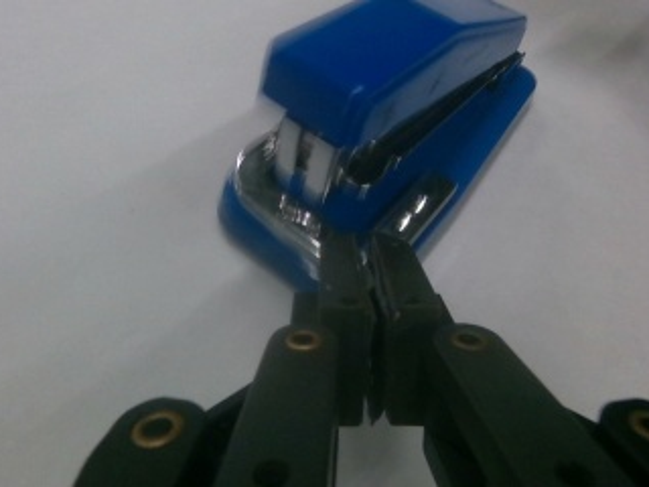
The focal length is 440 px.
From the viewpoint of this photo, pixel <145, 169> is 14.2 cm away.
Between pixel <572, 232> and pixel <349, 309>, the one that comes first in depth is pixel <349, 309>.
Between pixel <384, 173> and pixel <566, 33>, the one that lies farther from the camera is pixel <566, 33>.
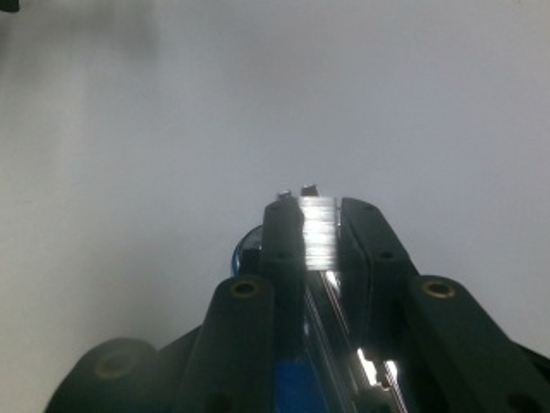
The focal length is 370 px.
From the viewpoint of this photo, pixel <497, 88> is 21.1 cm away.
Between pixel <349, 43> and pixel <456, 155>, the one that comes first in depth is pixel <456, 155>.
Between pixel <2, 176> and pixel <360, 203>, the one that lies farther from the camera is pixel <2, 176>.
